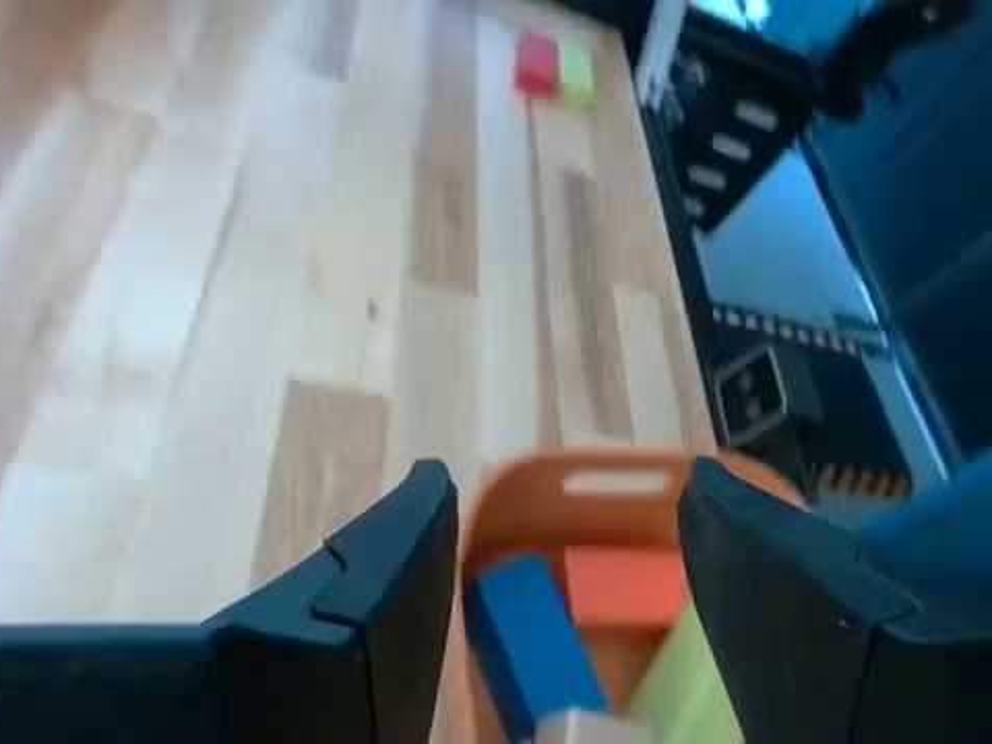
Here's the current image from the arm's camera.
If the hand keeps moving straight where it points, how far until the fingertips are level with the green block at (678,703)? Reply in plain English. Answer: 8.7 cm ahead.
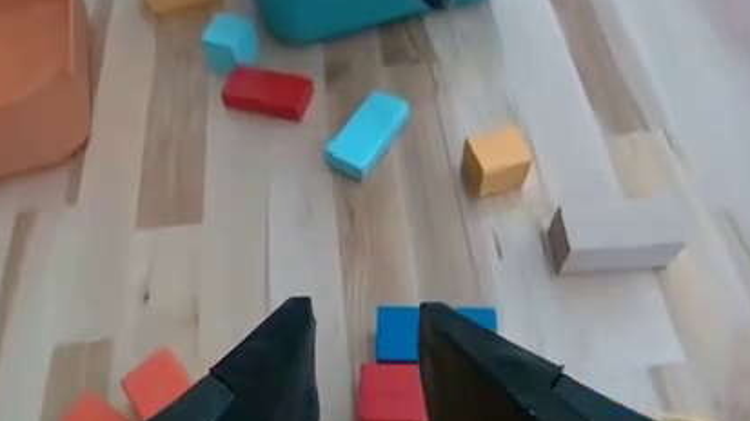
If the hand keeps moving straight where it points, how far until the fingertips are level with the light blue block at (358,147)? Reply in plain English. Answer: 27.4 cm ahead.
